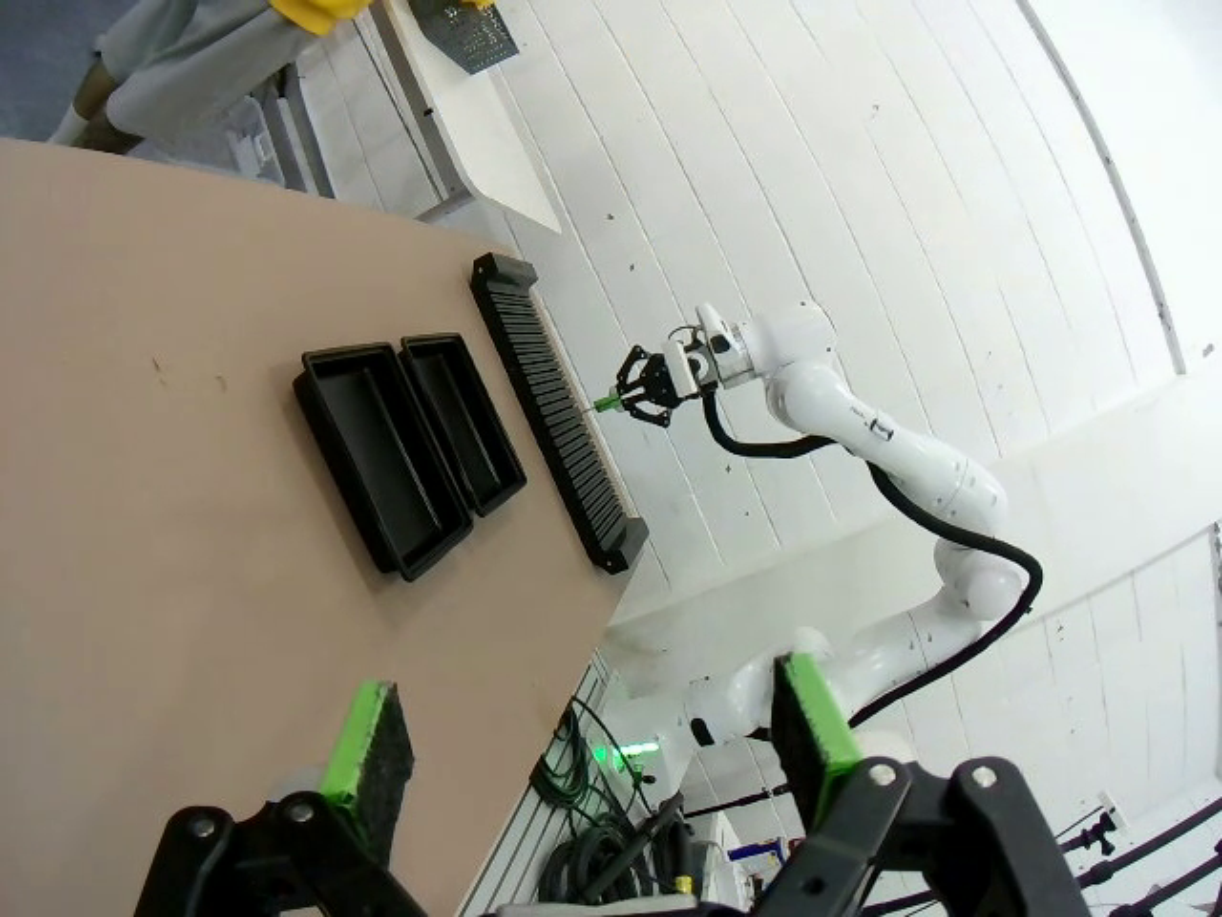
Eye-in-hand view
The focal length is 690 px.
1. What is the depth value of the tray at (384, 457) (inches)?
22.6 in
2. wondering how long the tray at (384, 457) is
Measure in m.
0.188 m
